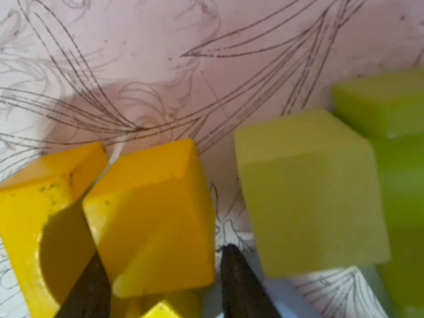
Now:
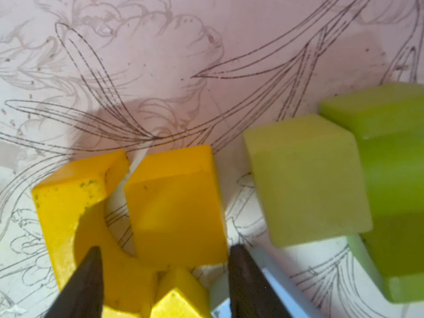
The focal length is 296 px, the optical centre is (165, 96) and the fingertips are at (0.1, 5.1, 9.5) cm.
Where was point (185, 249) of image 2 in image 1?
[163, 268]
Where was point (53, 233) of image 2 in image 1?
[15, 245]
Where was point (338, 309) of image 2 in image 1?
out of view
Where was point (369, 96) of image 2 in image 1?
[400, 81]
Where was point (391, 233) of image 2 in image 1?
[413, 253]
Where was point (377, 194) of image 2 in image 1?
[400, 205]
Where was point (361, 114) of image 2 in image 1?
[387, 105]
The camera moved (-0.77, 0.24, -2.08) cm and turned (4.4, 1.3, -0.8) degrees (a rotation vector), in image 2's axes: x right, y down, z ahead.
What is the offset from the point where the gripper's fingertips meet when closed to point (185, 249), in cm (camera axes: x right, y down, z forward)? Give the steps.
In image 1: (163, 268)
Lens distortion: small
Corrected for the turn = (163, 268) rotated by (-4.4, -1.3, 0.8) degrees = (153, 300)
Shift in y = 300 - 249 = 51 px
Pixels from centre = 300 - 96 = 204 px
Depth = (focal length · move down - pixels from centre · move ahead) / shift = (296 · 0.24 - 204 · (-2.08)) / 51 = (71.04 - (-424.32)) / 51 = 495.36 / 51 = 9.7 cm
Right of the camera ≈ 0.7 cm
Down from the camera ≈ 4.7 cm
From the fingertips = (right, down, depth) - fingertips = (0.7, 4.7, 9.7) - (0.1, 5.1, 9.5) = (0.6, -0.4, 0.2) cm
Between the fingers? yes
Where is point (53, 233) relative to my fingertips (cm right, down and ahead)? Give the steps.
In image 1: (15, 245)
Lens distortion: small
Corrected for the turn = (15, 245) rotated by (-4.4, -1.3, 0.8) degrees = (-3, 274)
Shift in x = -3 - 53 = -56 px
Pixels from centre = -3 - 165 = -168 px
Depth = (focal length · move right - pixels from centre · move ahead) / shift = (296 · (-0.77) - (-168) · (-2.08)) / (-56) = (-227.92 - 349.44) / (-56) = -577.36 / (-56) = 10.3 cm
Right of the camera ≈ -3.9 cm
Down from the camera ≈ 4.5 cm
From the fingertips = (right, down, depth) - fingertips = (-3.9, 4.5, 10.3) - (0.1, 5.1, 9.5) = (-4.0, -0.6, 0.8) cm
Between the fingers? maybe
